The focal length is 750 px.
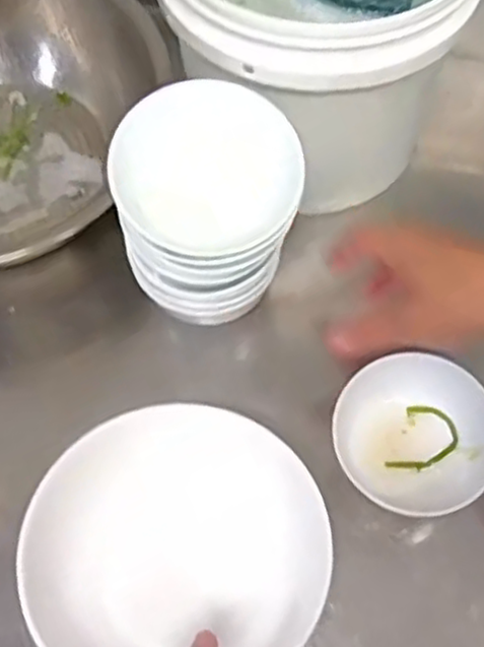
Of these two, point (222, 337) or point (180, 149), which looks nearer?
point (180, 149)

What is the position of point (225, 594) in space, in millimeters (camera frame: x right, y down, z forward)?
(-10, 167, 465)

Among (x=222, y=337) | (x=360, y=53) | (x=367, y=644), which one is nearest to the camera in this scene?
(x=360, y=53)

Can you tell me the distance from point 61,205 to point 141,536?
11.20 inches

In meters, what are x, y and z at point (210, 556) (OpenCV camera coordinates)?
(-0.019, 0.144, 0.468)

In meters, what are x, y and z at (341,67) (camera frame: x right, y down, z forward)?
(0.059, -0.152, 0.439)

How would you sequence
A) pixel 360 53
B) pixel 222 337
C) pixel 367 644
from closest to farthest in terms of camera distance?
pixel 360 53, pixel 367 644, pixel 222 337

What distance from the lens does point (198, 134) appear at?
43.9 centimetres

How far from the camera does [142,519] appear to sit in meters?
0.469

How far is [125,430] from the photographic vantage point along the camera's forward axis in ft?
1.546

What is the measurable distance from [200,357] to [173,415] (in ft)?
0.505

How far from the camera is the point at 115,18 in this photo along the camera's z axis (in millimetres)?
589

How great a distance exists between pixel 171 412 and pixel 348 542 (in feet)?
0.490

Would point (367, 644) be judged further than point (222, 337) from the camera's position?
No

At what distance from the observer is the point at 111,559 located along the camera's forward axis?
46.3cm

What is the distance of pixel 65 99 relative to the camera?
0.649 meters

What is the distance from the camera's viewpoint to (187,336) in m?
0.623

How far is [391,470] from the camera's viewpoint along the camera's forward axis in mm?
514

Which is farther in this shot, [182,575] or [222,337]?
[222,337]

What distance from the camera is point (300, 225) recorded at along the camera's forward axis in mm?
612

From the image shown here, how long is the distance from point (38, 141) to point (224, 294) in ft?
0.830

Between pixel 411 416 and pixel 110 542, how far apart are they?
0.738ft

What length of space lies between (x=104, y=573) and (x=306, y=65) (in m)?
0.330
